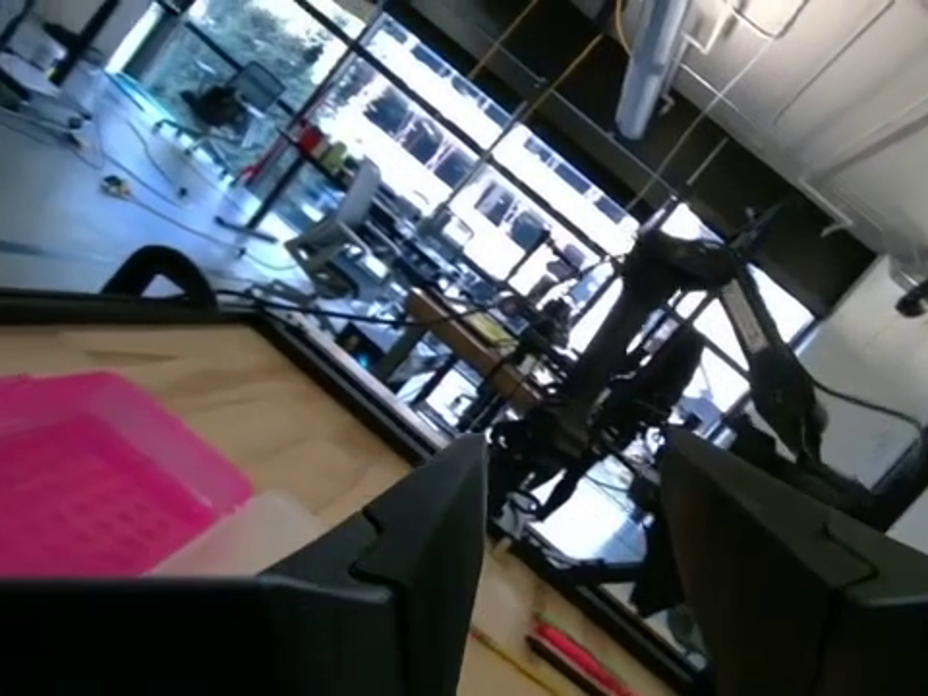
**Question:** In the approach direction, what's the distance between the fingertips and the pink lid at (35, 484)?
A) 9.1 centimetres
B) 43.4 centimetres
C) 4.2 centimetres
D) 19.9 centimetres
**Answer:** D

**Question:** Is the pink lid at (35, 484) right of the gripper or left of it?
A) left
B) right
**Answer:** A

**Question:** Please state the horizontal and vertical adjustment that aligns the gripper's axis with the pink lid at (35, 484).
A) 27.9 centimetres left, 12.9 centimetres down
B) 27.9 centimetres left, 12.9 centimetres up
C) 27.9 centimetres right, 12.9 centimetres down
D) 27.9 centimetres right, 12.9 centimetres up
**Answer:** A

